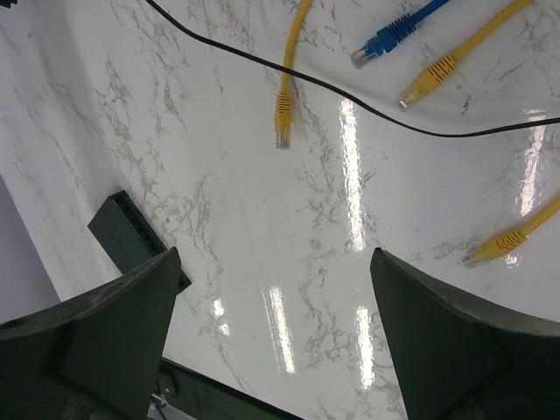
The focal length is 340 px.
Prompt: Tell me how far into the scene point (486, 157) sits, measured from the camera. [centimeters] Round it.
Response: 23 centimeters

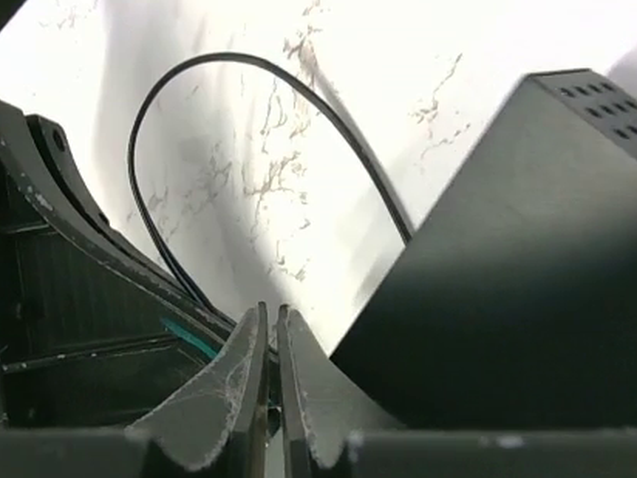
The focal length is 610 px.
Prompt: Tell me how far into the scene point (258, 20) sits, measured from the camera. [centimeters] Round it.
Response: 17 centimeters

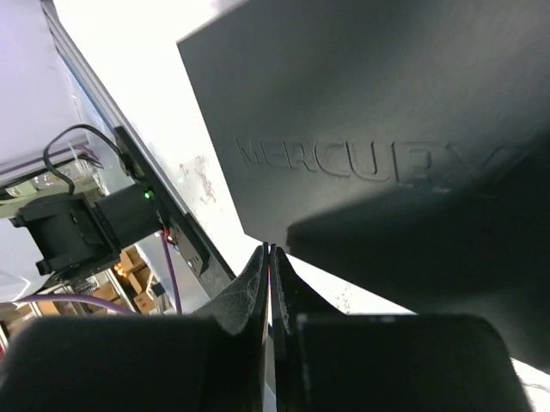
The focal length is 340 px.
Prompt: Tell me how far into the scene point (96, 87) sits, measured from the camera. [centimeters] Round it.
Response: 41 centimeters

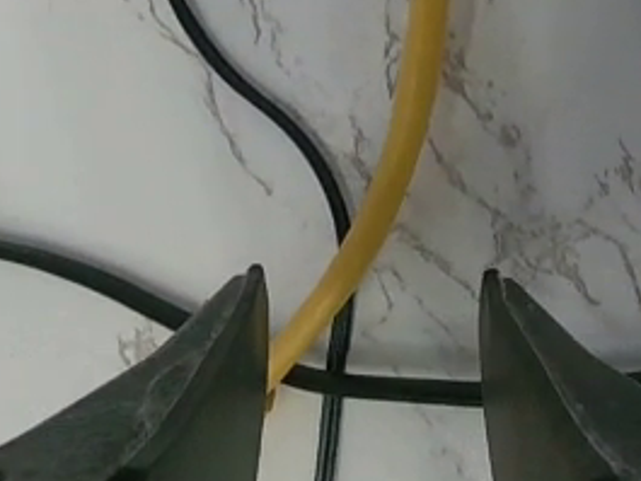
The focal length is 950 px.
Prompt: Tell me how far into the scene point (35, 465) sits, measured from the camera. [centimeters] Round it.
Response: 8 centimeters

